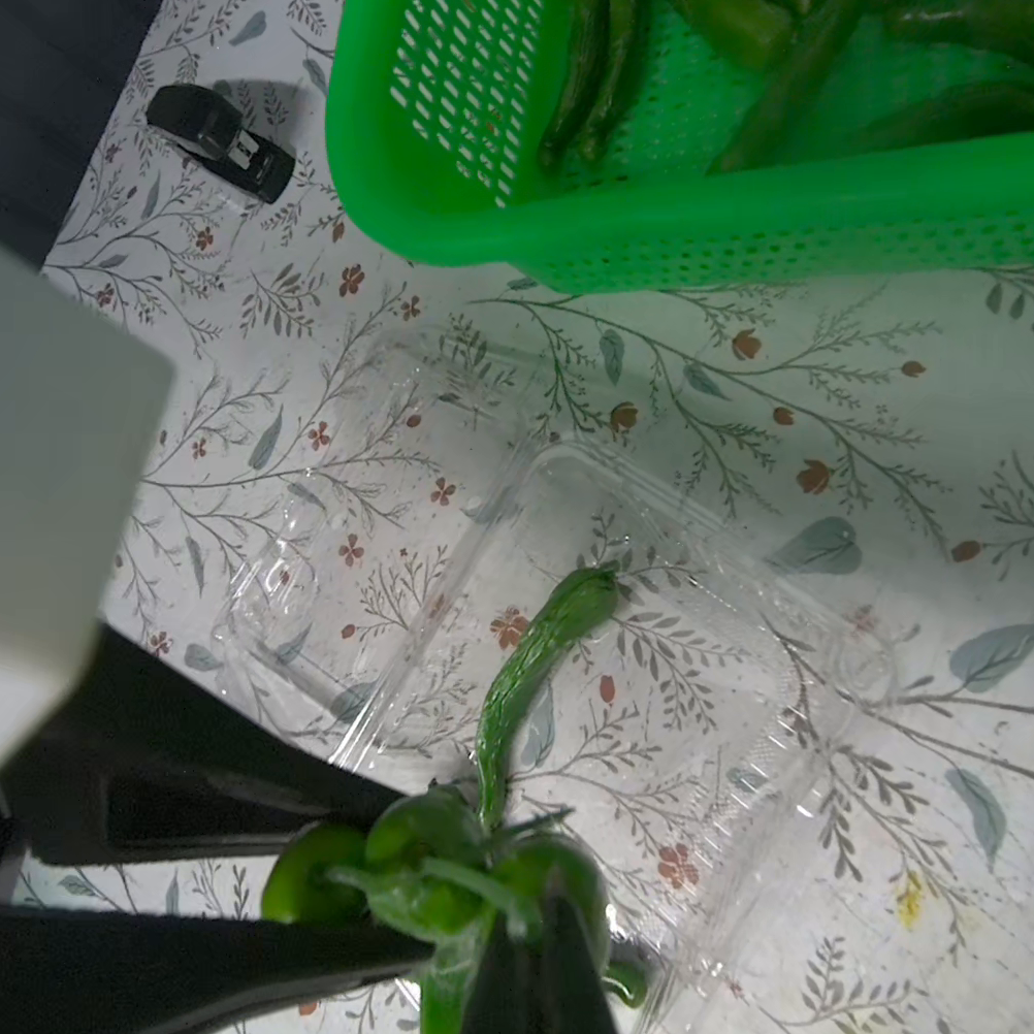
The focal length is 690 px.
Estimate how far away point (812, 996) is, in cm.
22.1
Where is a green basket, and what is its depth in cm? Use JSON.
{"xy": [1000, 198], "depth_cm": 15.3}
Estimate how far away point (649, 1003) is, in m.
0.239
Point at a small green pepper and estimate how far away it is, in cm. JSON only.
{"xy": [298, 895], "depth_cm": 12.2}
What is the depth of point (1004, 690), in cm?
21.5
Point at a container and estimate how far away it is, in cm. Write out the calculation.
Location: (374, 615)
Endpoints: (282, 504), (757, 843)
Size in pixels = sqrt((757 - 282)**2 + (843 - 504)**2) = 584 px
Actual size ~ 26.2 cm
Distance from the camera = focal length * actual size / size in pixels = 690 * 26.2 / 584 = 31.0 cm
